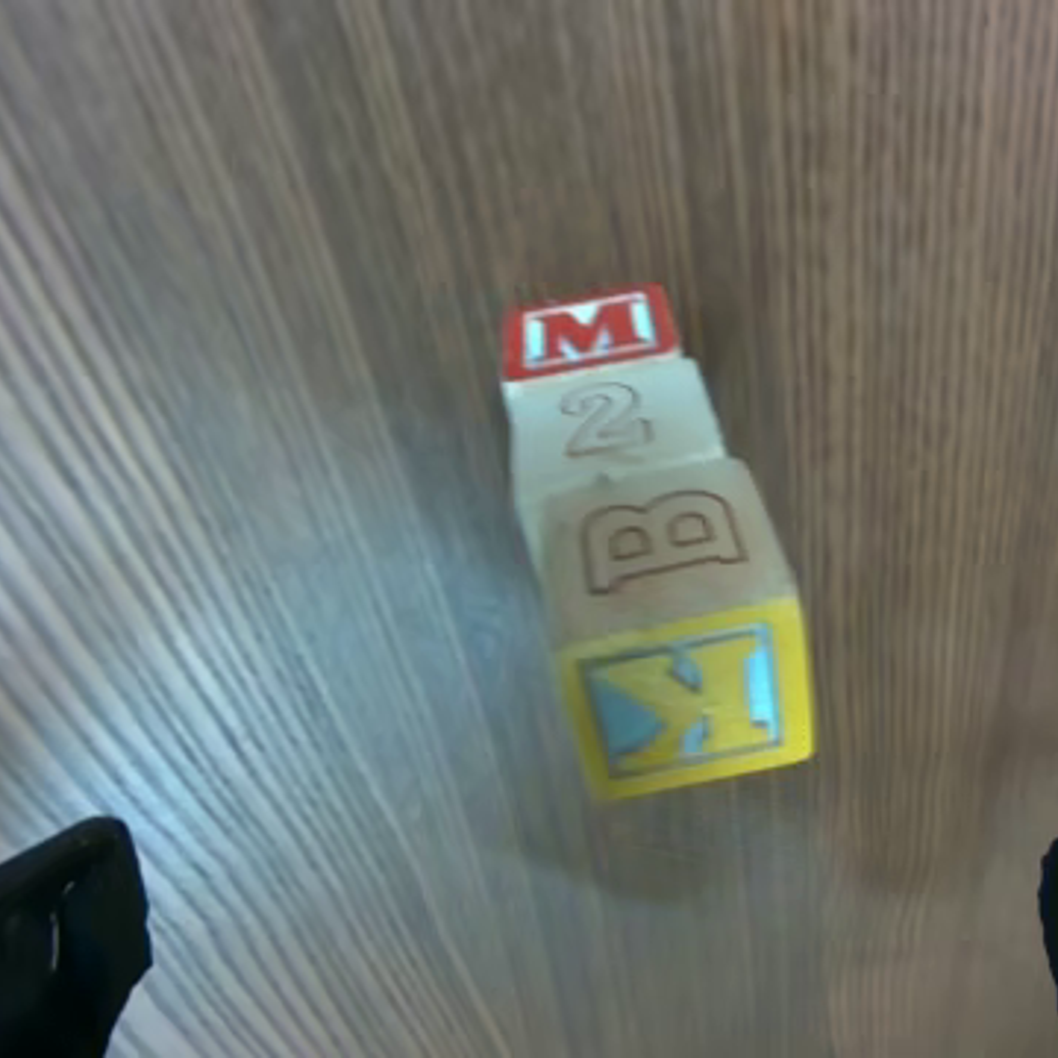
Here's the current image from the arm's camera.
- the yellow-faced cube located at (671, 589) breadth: 1.1 in
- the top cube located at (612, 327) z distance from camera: 6.6 in
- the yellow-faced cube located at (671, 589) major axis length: 1.6 in
